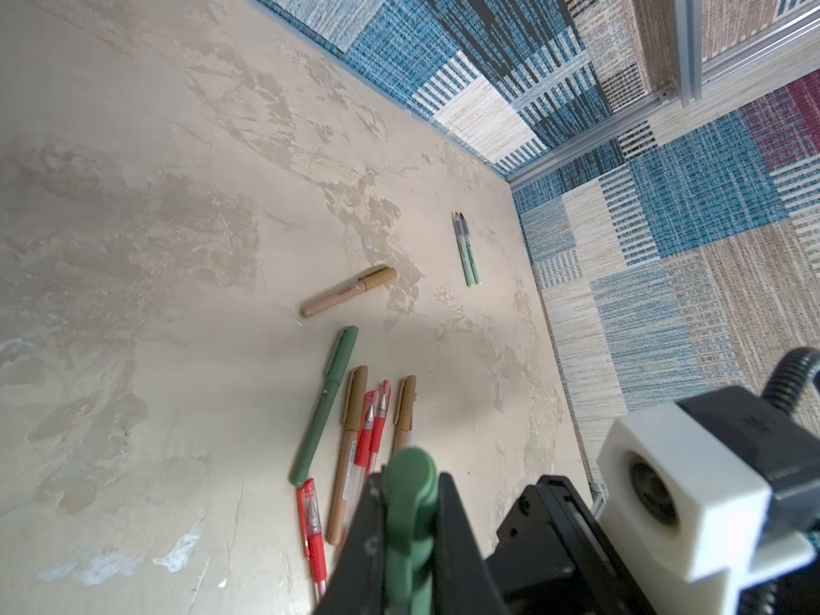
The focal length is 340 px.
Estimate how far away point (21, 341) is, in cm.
18.2
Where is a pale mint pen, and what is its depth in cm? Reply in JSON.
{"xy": [473, 259], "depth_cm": 59.1}
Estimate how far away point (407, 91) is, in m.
0.589
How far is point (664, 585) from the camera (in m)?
0.116
